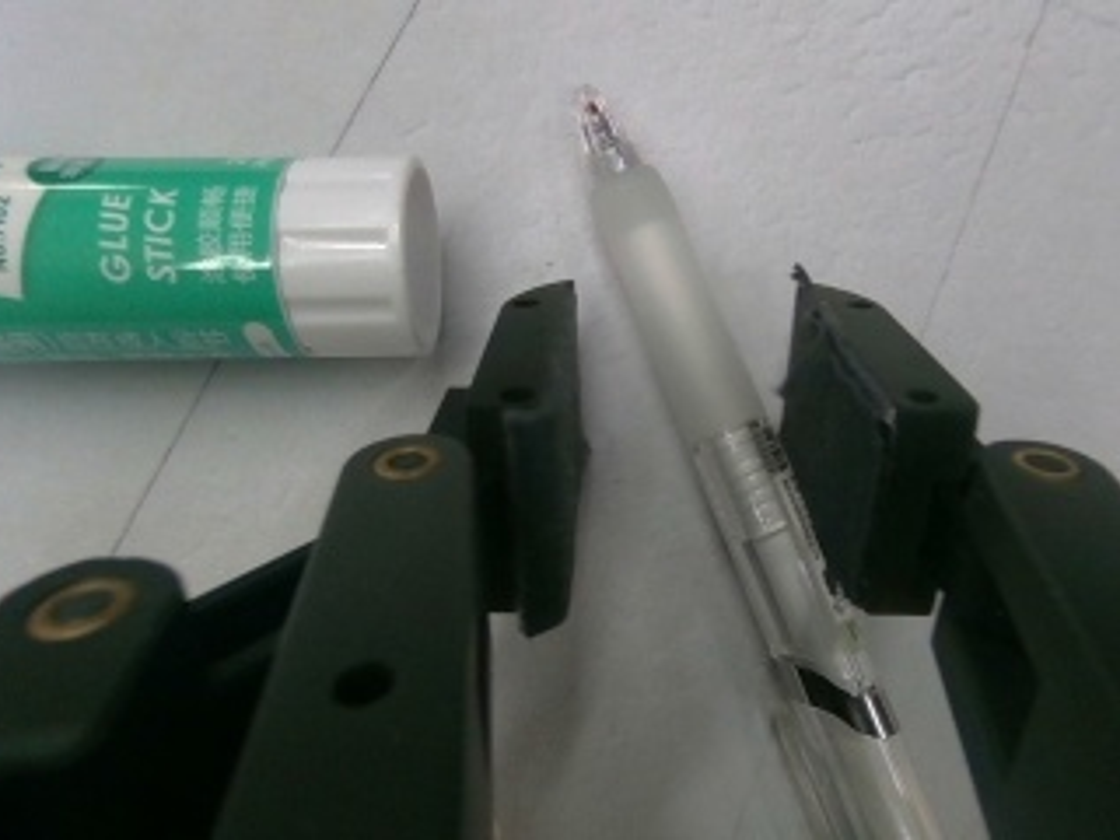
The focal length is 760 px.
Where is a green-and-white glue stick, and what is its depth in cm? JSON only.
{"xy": [75, 257], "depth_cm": 8.4}
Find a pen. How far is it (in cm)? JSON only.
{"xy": [862, 799], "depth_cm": 10.1}
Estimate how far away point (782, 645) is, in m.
0.099
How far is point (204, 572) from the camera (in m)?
0.103
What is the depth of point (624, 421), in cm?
11.0
